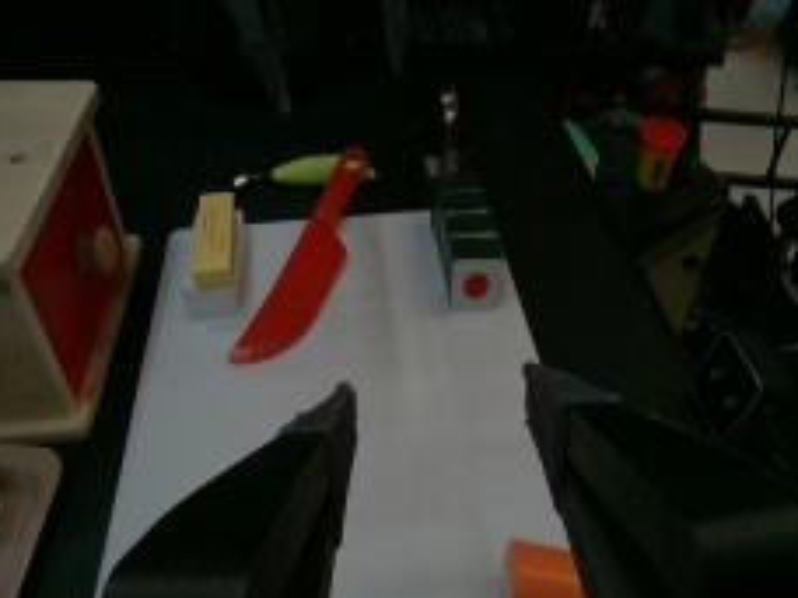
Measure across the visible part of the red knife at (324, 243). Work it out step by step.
True size ≈ 18.9 cm
Edge pixels: (257, 363), (367, 168)
Size in the image = √((367 - 257)² + (363 - 168)²) = 224 px
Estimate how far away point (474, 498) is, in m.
0.325
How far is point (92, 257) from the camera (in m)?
0.356
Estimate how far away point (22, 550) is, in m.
0.281
